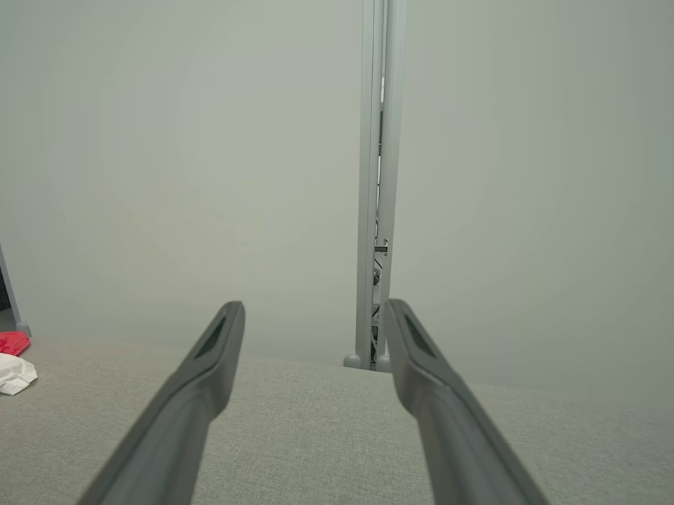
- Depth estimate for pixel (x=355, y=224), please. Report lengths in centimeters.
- About 71.2 cm
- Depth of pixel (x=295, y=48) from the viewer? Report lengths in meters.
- About 0.660 m
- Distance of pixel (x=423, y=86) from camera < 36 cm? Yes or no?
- No
